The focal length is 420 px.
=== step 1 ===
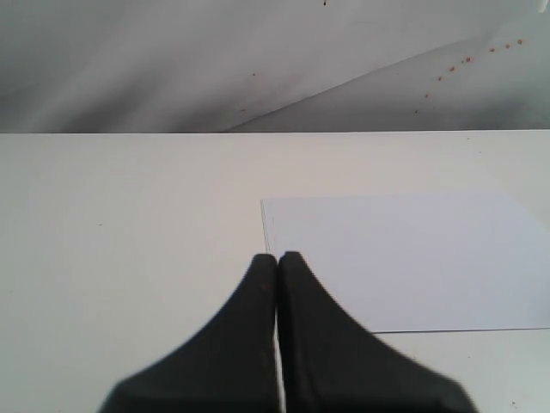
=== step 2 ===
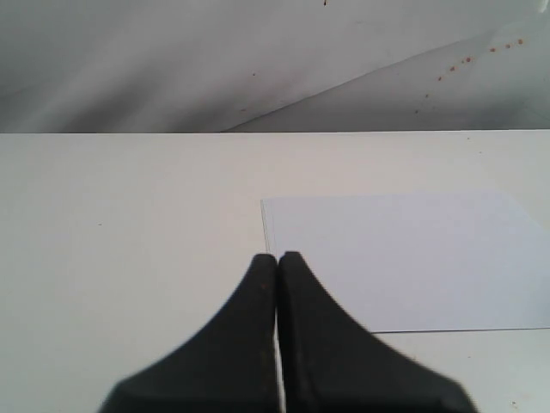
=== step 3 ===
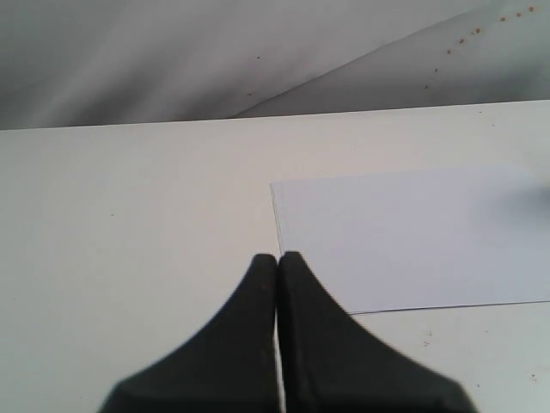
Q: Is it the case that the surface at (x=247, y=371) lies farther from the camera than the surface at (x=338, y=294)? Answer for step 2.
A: No
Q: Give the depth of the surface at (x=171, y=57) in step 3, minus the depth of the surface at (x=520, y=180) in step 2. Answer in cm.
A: 17.0 cm
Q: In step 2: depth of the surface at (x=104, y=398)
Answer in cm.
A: Roughly 32.3 cm
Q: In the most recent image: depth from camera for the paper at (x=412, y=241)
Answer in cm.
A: Roughly 44.8 cm
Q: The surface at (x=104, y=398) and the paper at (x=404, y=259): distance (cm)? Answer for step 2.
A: Roughly 31.3 cm
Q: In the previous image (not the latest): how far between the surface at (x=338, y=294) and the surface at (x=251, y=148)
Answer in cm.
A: Roughly 33.0 cm
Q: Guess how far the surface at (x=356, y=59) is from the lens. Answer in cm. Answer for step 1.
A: Roughly 83.8 cm
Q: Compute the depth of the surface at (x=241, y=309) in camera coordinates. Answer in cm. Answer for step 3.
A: Roughly 8.4 cm
